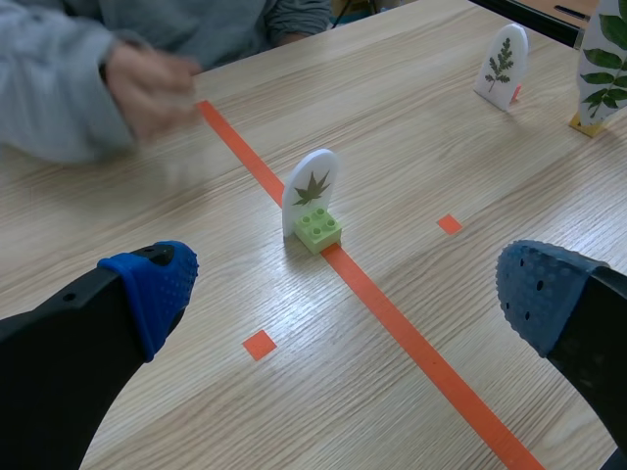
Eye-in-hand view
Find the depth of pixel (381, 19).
64.7 centimeters
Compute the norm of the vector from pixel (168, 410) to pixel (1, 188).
32.1 centimeters
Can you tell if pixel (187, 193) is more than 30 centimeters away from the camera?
yes
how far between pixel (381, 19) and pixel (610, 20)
35.4 centimeters
